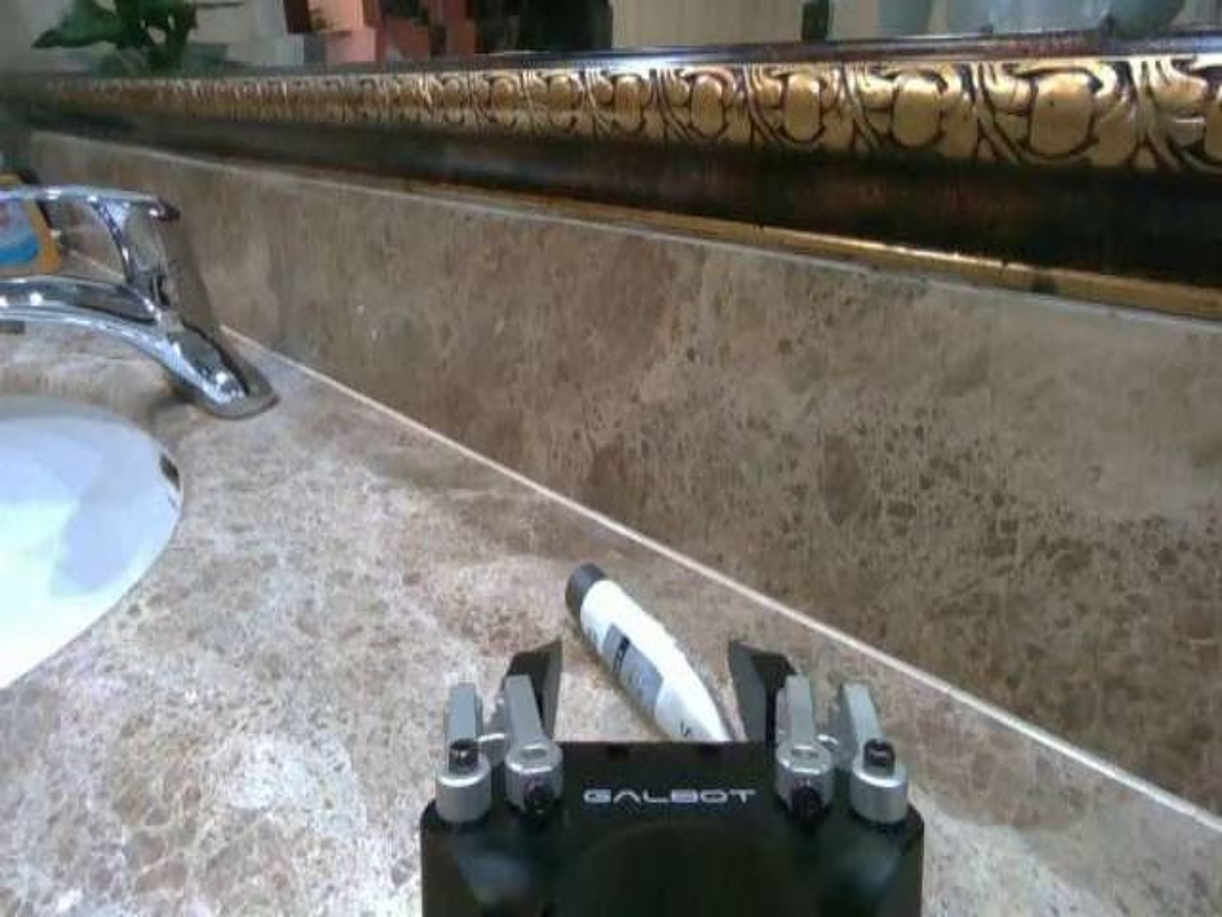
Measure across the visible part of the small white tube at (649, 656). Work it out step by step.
True span ≈ 2.8 cm
Endpoints: (619, 681), (673, 638)
Span in the image = √((673 − 619)² + (681 − 638)²) = 69 px
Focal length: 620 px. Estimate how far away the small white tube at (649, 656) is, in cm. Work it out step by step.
Distance from the camera = focal length × true span / span in the image = 620 × 2.8 / 69 = 25.2 cm
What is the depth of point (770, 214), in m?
0.258
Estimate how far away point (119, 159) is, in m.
0.704
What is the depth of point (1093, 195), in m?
0.185
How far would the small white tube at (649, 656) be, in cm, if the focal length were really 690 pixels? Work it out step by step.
Distance from the camera = focal length × true span / span in the image = 690 × 2.8 / 69 = 28.0 cm
